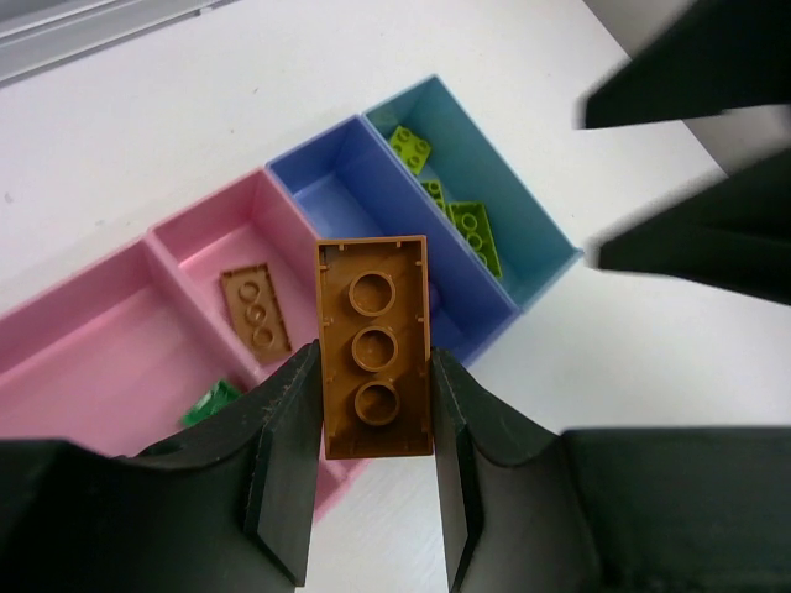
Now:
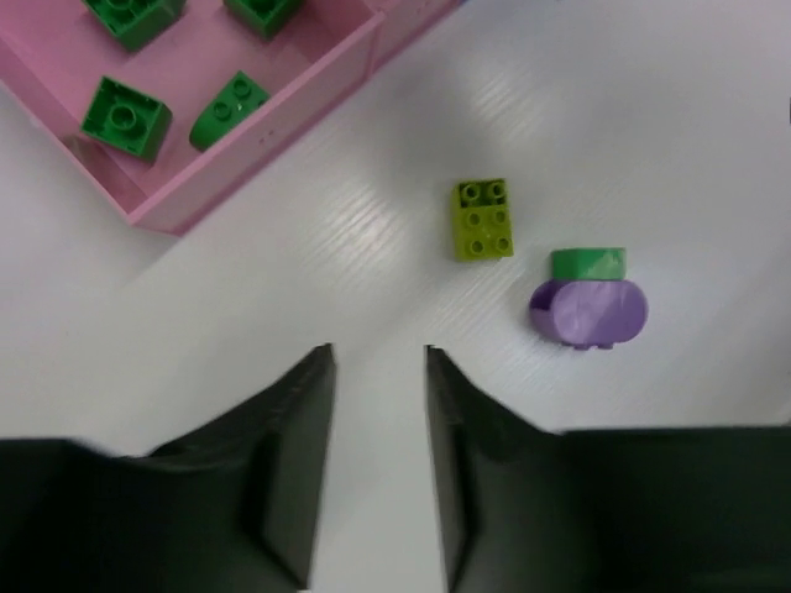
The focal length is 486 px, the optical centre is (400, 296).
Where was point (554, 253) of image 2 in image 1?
out of view
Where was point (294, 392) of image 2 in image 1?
on the gripper
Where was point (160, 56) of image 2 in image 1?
hidden
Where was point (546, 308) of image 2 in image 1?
out of view
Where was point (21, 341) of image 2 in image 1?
out of view
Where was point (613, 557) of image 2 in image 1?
on the gripper
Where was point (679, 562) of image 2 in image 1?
on the gripper
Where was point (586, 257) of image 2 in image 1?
out of view
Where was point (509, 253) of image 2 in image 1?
out of view
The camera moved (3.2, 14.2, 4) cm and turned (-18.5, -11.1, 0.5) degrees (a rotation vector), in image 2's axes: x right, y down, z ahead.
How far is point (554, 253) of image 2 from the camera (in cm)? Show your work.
Match in image 1: out of view, so can't triangulate
Estimated depth ≈ 30.9 cm
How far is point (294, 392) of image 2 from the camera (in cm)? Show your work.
Match in image 1: it moves with the camera, so can't triangulate
Estimated depth ≈ 10.4 cm
